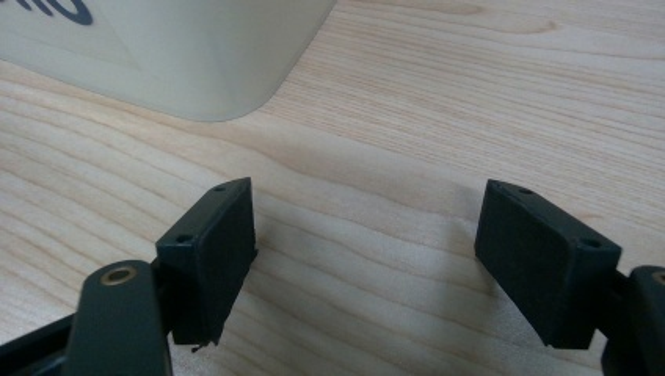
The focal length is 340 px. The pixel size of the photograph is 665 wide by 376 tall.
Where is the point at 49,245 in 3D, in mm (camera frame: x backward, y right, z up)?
(-107, -89, -18)

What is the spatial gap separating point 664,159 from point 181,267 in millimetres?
157

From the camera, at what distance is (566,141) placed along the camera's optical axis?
0.405ft

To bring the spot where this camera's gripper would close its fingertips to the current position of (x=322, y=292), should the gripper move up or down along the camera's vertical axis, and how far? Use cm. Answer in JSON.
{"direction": "down", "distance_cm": 2.4}

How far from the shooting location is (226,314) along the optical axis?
0.074 m

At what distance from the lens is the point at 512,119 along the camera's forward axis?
129 millimetres

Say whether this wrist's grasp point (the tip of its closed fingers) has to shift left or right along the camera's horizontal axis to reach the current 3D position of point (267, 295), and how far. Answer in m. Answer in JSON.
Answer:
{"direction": "left", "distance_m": 0.028}

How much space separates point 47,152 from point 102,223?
0.041 meters

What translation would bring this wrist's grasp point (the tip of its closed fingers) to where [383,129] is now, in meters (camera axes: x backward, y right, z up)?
(-0.015, 0.010, 0.028)

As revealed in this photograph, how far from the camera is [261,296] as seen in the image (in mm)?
98

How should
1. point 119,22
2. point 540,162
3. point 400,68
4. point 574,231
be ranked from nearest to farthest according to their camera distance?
point 574,231
point 119,22
point 540,162
point 400,68

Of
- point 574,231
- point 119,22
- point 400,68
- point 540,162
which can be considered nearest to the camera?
point 574,231

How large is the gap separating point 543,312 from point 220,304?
0.066m

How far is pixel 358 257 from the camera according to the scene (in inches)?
4.08

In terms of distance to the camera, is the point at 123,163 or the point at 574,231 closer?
the point at 574,231

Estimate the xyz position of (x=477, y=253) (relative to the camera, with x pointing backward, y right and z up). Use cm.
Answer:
(-10.3, 4.4, -2.0)

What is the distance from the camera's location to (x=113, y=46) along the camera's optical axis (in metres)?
0.102

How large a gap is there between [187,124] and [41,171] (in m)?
0.052

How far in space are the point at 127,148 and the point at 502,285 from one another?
0.427 ft

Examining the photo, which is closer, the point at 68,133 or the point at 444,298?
the point at 444,298

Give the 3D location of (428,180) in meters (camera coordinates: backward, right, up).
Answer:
(-0.116, 0.033, 0.002)

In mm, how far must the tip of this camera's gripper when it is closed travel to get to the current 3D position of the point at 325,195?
12

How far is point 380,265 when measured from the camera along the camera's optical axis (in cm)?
10.2

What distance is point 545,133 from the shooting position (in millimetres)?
125

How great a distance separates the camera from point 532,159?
12.0 centimetres

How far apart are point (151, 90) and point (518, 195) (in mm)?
119
